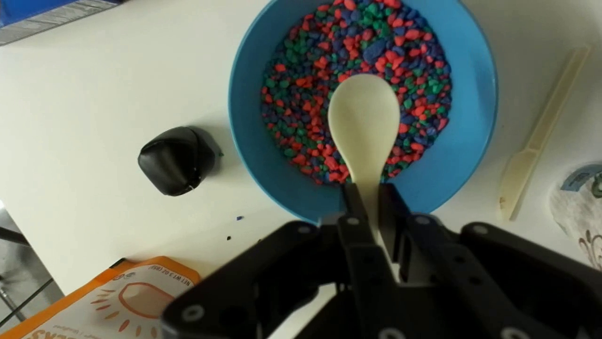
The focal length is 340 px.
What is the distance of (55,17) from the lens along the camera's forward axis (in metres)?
0.28

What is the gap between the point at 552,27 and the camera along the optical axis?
0.25m

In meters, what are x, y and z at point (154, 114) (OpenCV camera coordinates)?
(-0.137, -0.052, 0.317)

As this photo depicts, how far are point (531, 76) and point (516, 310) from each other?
24.9 centimetres

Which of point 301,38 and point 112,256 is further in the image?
point 112,256

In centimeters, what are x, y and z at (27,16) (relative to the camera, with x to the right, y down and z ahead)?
(-21.1, -11.7, 26.4)

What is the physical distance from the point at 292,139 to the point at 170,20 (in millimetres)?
145

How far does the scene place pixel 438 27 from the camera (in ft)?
0.74

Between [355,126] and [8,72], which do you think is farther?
[8,72]

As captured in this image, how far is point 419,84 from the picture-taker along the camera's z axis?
0.801 ft

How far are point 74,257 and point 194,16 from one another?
0.977ft

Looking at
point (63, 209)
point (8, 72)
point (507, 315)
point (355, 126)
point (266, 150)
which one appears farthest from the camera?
point (63, 209)

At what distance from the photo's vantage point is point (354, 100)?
175 mm

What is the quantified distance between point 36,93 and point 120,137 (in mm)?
90

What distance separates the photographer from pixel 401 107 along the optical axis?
0.25 m

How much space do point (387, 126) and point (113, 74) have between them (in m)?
0.26

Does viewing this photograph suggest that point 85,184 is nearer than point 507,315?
No

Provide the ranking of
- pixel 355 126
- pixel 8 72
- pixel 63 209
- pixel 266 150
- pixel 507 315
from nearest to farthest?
pixel 507 315 < pixel 355 126 < pixel 266 150 < pixel 8 72 < pixel 63 209

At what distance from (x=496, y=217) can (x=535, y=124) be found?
8.4cm

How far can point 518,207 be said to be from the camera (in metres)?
0.30

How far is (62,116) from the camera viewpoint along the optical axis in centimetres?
33.2

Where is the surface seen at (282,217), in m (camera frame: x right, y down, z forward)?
(-0.021, 0.045, 0.330)

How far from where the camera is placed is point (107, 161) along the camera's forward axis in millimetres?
340
